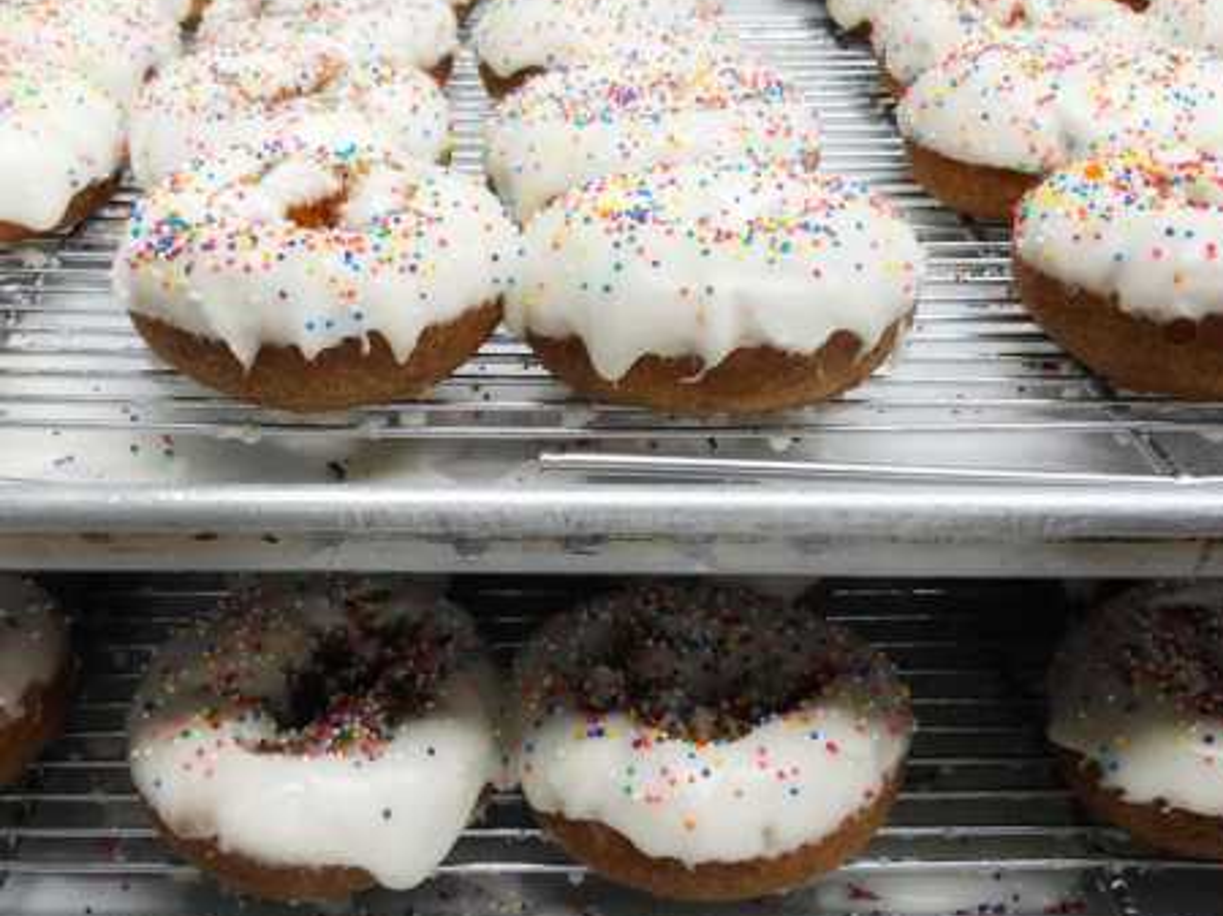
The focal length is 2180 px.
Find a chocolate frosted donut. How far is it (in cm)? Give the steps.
Position in the image: (707, 740)
Endpoints: (520, 716), (900, 762)
Size in the image = √((900 - 520)² + (762 - 716)²) = 383 px
Real size ≈ 8.8 cm
Depth = focal length · real size / size in the image = 2180 · 8.8 / 383 = 50.1 cm
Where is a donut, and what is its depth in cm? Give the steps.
Position in the image: (718, 286)
Endpoints: (512, 292), (919, 275)
Size in the image = √((919 - 512)² + (292 - 275)²) = 407 px
Real size ≈ 9.0 cm
Depth = focal length · real size / size in the image = 2180 · 9.0 / 407 = 48.2 cm
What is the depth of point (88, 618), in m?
0.598
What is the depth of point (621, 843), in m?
0.492
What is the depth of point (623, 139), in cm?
55.9
